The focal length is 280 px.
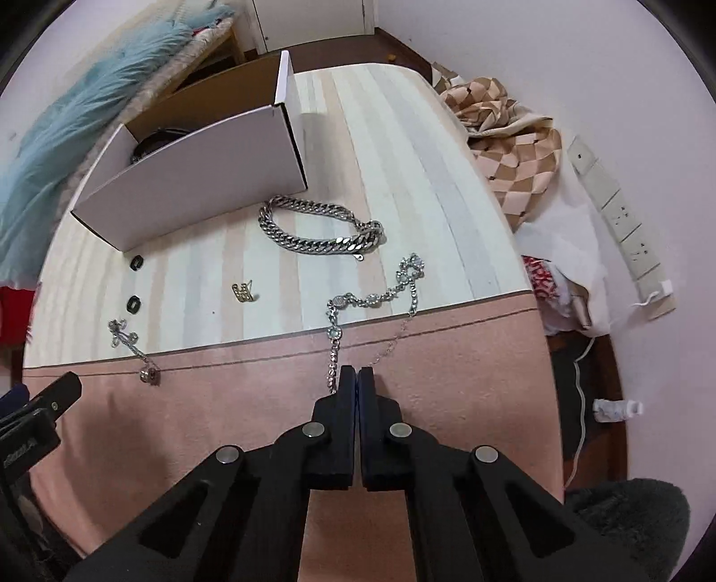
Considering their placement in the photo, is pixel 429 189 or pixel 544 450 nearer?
pixel 544 450

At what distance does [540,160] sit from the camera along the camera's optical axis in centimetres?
43.5

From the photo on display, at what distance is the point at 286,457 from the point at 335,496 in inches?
2.69

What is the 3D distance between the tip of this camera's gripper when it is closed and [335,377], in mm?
11

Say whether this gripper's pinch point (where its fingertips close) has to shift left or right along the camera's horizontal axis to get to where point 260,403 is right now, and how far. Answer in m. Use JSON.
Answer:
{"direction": "left", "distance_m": 0.050}

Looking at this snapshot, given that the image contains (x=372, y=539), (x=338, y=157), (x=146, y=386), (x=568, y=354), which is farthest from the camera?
(x=568, y=354)

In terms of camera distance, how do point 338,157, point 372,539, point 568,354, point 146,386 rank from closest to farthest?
point 372,539, point 146,386, point 338,157, point 568,354

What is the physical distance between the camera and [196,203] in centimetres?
15.7

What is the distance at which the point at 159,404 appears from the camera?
0.427 feet

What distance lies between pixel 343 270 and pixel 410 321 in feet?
0.149

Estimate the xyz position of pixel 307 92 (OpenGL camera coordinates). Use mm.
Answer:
(-53, 231, -233)

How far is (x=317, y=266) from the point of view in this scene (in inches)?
6.03

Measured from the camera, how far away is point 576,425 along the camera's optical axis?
0.439m

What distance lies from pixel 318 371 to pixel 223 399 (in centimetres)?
5.6

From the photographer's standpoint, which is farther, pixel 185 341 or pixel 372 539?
pixel 185 341

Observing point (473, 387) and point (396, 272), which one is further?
point (396, 272)

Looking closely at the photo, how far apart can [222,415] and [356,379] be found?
0.254 ft

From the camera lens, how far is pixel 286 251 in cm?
15.8

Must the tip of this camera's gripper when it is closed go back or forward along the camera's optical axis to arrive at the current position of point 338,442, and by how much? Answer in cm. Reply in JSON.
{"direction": "back", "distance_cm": 5.3}

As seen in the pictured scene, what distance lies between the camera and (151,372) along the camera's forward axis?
0.134 meters

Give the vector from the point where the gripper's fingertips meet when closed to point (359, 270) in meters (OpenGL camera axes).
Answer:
(0.001, 0.055, -0.021)

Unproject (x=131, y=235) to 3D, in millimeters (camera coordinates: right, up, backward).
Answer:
(-180, 55, -162)

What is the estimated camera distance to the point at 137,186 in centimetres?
12.4

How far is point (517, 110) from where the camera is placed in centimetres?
52.4

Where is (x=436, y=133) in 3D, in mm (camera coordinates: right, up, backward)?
(67, 143, -191)

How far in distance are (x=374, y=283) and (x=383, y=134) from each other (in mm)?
134

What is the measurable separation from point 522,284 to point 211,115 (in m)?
0.290
